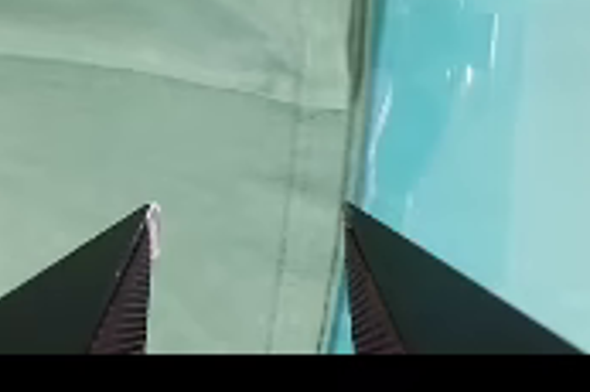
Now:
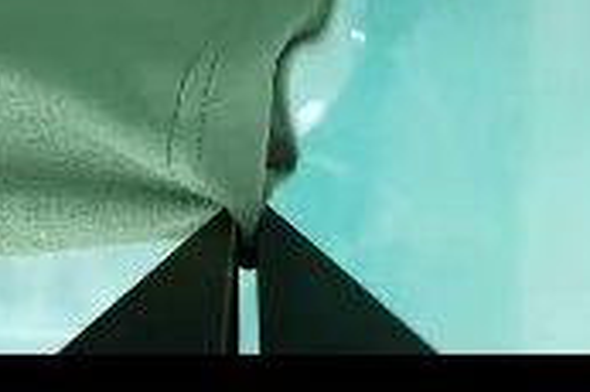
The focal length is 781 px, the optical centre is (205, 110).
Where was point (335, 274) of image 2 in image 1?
on the gripper
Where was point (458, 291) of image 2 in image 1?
out of view
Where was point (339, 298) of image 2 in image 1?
on the gripper
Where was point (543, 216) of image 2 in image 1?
out of view
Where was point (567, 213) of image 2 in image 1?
out of view
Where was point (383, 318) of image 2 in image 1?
on the gripper
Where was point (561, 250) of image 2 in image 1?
out of view
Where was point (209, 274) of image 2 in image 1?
on the gripper
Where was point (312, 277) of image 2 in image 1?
on the gripper
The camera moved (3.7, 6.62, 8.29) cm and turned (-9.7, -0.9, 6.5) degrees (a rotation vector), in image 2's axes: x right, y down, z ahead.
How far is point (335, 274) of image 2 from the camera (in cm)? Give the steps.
Same point in image 1: it moves with the camera, so can't triangulate
Depth by eye ≈ 13.2 cm
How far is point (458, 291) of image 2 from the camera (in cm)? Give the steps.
Same point in image 1: out of view, so can't triangulate
Depth by eye ≈ 34.3 cm
